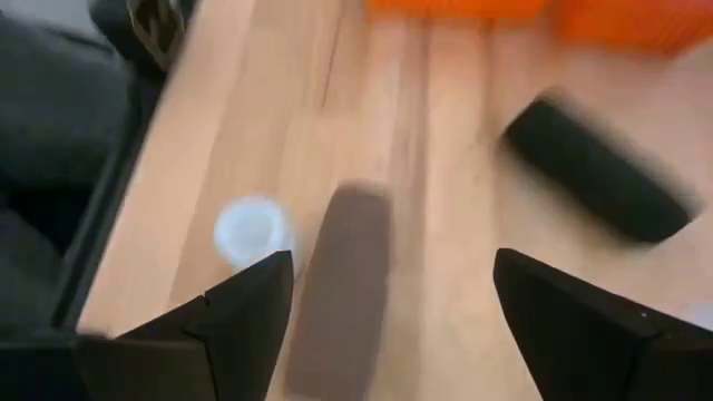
<question>With respect to the gripper, is the white round vial at (253, 233) located on the left or on the right?</question>
<answer>That's left.</answer>
<question>How far ahead of the fingertips, in the direction they point, is the white round vial at (253, 233)?</question>
<answer>1.7 inches from the fingertips.</answer>
